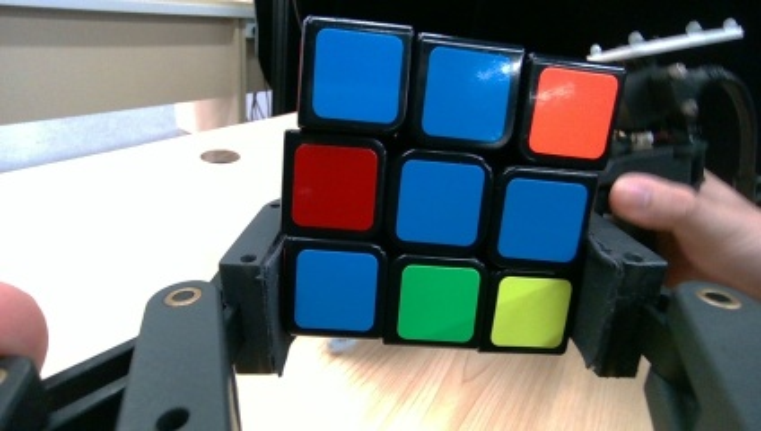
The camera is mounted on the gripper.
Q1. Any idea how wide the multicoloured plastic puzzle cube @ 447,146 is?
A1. 64 millimetres

